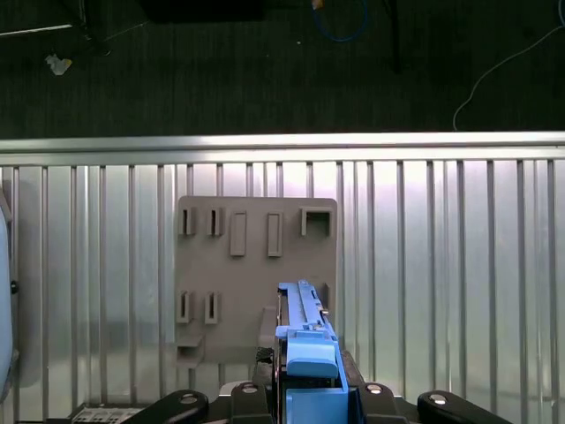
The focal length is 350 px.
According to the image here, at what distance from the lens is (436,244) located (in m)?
0.460

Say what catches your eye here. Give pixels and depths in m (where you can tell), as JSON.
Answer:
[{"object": "slatted desk", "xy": [441, 266], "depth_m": 0.459}, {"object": "grey slotted holder", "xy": [256, 257], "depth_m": 0.451}, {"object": "disk", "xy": [305, 328]}]

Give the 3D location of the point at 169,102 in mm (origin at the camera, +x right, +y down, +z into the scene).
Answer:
(-420, -426, 1295)

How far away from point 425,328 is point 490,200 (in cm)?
18.9

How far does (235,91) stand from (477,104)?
2.961 ft

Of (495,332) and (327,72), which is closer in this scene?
(495,332)

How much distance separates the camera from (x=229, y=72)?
1293mm

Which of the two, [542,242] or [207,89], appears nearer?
[542,242]

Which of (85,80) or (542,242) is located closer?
(542,242)

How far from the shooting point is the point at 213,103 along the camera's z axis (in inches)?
50.92

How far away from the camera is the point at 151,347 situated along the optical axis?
0.463 metres

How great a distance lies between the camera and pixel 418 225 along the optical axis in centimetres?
46.0

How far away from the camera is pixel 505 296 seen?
0.458 meters

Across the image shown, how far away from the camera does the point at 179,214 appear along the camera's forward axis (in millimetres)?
435

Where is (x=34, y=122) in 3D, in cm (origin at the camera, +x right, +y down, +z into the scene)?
(-93.4, -35.4, 130.0)

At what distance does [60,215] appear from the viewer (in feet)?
1.526

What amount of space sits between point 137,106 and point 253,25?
530 mm

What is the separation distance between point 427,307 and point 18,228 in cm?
55.9
